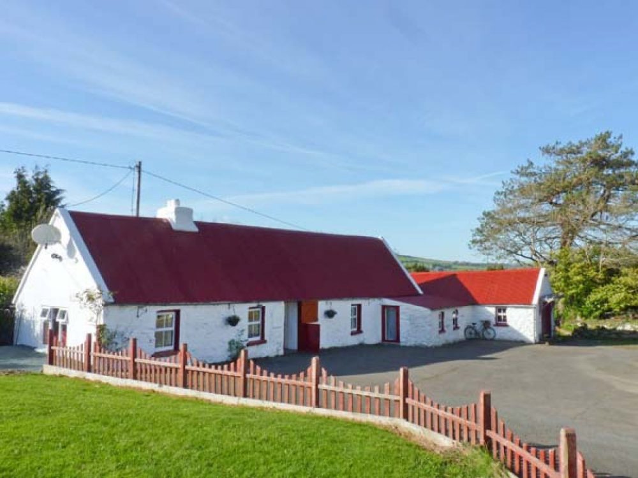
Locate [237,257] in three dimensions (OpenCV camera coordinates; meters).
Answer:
(-3.63, 0.84, 22.83)

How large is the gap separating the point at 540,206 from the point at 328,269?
23741 millimetres

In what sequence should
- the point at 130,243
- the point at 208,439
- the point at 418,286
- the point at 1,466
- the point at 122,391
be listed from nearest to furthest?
the point at 1,466
the point at 208,439
the point at 122,391
the point at 130,243
the point at 418,286

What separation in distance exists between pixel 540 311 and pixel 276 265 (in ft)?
54.1

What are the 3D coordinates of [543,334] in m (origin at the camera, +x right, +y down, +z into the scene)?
(13.33, 5.67, 30.42)

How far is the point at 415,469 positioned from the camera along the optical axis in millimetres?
7320

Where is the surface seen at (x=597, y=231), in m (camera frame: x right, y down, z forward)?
(21.27, -0.61, 39.09)

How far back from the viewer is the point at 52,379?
13.7 metres

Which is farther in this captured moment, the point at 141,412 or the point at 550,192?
the point at 550,192

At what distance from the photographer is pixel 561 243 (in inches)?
1633

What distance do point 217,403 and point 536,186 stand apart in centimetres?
3705

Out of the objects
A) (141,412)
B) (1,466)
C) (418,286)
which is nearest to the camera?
(1,466)

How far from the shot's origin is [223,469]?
22.8 feet

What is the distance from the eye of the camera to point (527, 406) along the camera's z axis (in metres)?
12.9

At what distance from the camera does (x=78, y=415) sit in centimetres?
905

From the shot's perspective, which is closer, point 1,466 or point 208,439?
point 1,466

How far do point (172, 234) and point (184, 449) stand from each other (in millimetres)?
14985

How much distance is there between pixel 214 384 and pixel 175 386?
3.78 ft

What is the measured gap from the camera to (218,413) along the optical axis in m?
9.70

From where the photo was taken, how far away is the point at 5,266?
3678 centimetres

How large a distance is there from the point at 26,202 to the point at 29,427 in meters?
46.9

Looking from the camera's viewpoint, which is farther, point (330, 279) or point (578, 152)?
point (578, 152)

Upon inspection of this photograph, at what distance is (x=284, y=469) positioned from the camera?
699cm
